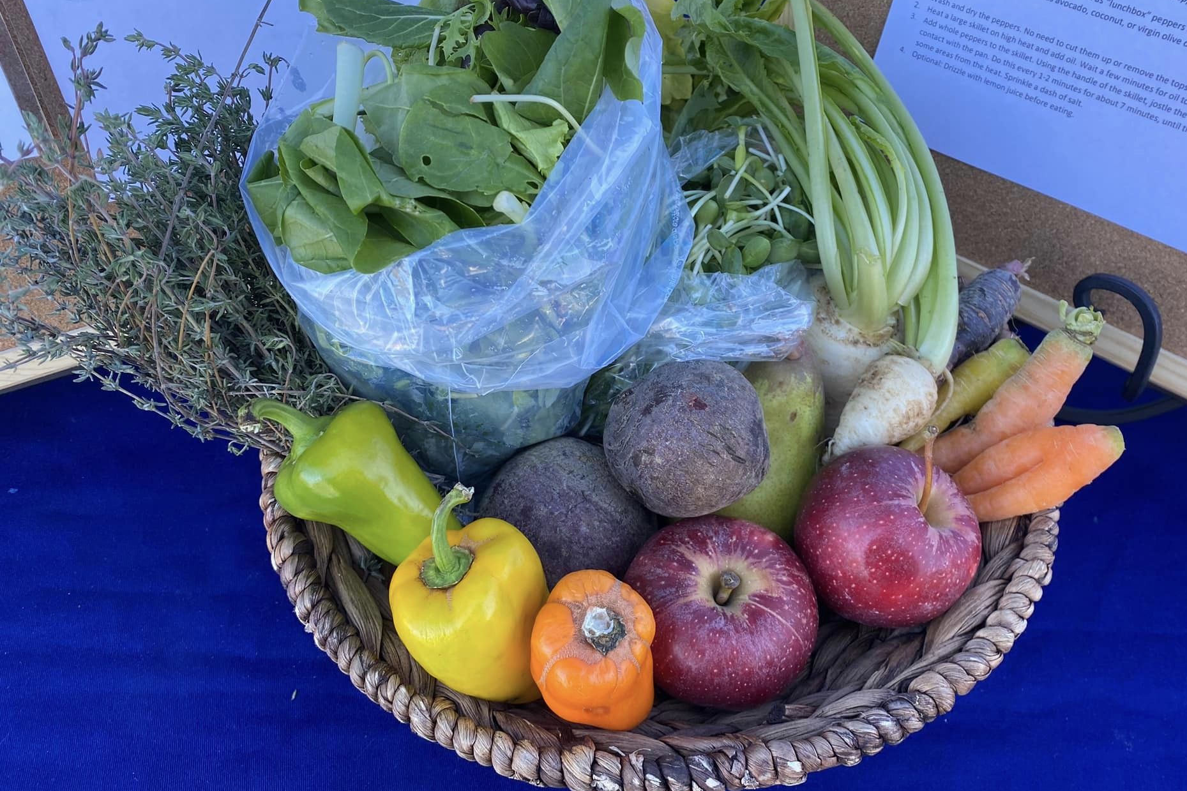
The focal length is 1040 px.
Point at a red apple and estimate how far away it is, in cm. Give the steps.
Position in the image: (725, 610)
Endpoints: (683, 521), (767, 700)
Size in pixels = √((767 − 683)² + (700 − 521)²) = 198 px
Physical size ≈ 8.0 cm
Distance from the camera = focal length × physical size / size in pixels = 1040 × 8.0 / 198 = 42.0 cm
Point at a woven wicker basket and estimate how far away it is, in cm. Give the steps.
Position in the image: (677, 735)
Endpoints: (318, 643), (985, 676)
Size in pixels = √((985 − 318)² + (676 − 643)²) = 668 px
Physical size ≈ 26.5 cm
Distance from the camera = focal length × physical size / size in pixels = 1040 × 26.5 / 668 = 41.3 cm
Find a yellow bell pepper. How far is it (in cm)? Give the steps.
Position in the image: (471, 604)
Endpoints: (450, 491), (492, 701)
Size in pixels = √((492 − 450)² + (701 − 491)²) = 214 px
Physical size ≈ 8.1 cm
Distance from the camera = focal length × physical size / size in pixels = 1040 × 8.1 / 214 = 39.4 cm
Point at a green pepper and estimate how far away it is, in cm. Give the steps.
Position in the image: (353, 477)
Endpoints: (257, 399), (426, 536)
Size in pixels = √((426 − 257)² + (536 − 399)²) = 218 px
Physical size ≈ 8.9 cm
Distance from the camera = focal length × physical size / size in pixels = 1040 × 8.9 / 218 = 42.5 cm
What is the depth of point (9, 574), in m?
0.51
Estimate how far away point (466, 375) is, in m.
0.44
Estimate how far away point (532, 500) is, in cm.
45.0
